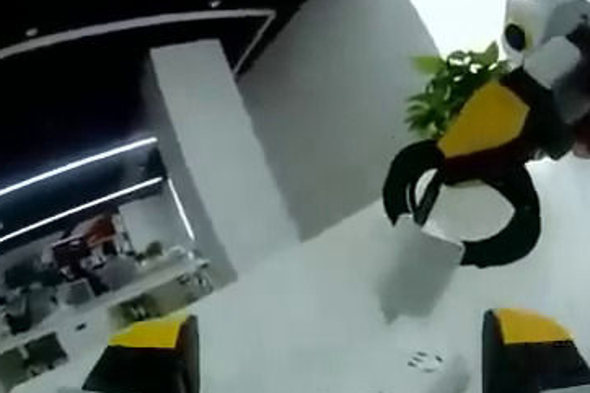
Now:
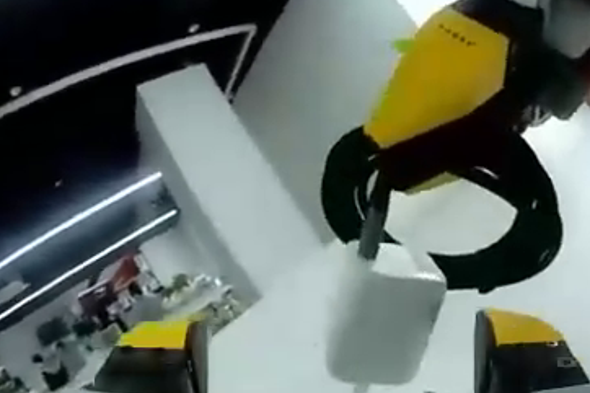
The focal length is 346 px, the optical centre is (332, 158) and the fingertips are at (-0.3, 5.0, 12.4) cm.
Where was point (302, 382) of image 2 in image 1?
[299, 344]
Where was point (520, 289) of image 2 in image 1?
[507, 268]
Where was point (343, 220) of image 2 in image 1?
[394, 203]
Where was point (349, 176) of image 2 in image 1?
[405, 174]
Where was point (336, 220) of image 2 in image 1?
[389, 203]
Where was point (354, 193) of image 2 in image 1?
[407, 186]
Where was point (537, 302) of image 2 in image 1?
[514, 280]
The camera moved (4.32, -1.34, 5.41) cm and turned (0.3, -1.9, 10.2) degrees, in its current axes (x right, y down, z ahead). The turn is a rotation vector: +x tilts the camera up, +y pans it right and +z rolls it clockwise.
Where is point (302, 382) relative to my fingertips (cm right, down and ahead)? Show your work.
Match in image 1: (299, 344)
Lens distortion: too large to triangulate
Depth by eye: about 31.3 cm
Right of the camera: about -3.2 cm
Down from the camera: about 23.9 cm
From the fingertips = (right, down, depth) - fingertips = (-3.2, 23.9, 31.3) - (-0.3, 5.0, 12.4) = (-2.9, 18.9, 18.9) cm
If I closed now, would that point be between the fingertips? no
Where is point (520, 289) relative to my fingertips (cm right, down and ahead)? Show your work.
Match in image 1: (507, 268)
Lens distortion: too large to triangulate
Depth by eye: about 23.7 cm
Right of the camera: about 15.3 cm
Down from the camera: about 10.6 cm
From the fingertips = (right, down, depth) - fingertips = (15.3, 10.6, 23.7) - (-0.3, 5.0, 12.4) = (15.6, 5.6, 11.3) cm
If I closed now, would that point be between the fingertips? no
